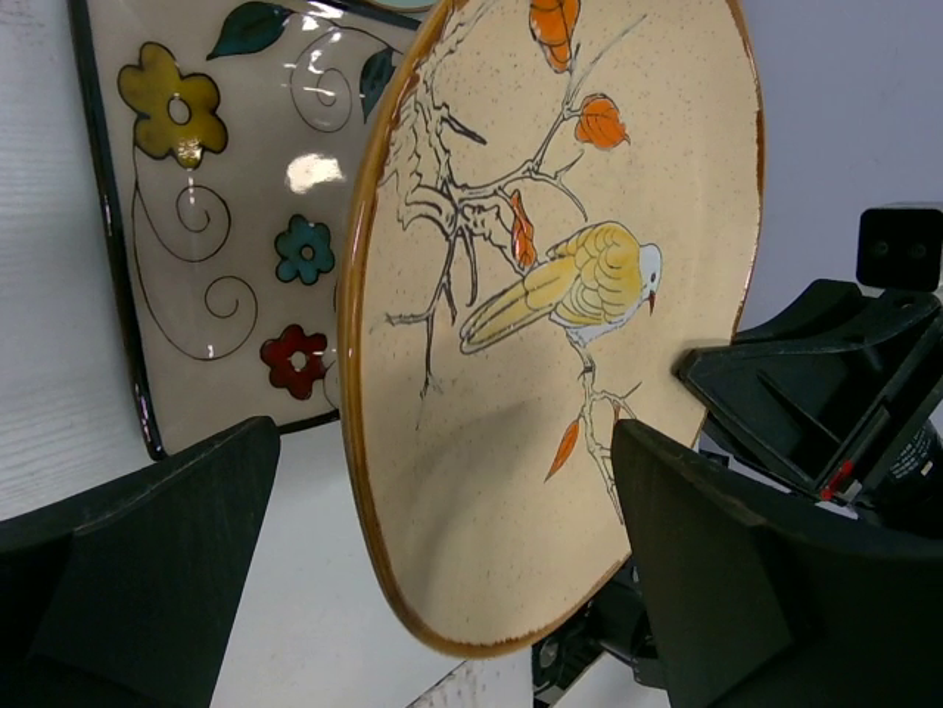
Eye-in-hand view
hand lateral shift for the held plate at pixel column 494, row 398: 1.3cm to the right
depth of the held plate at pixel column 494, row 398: 15.1cm
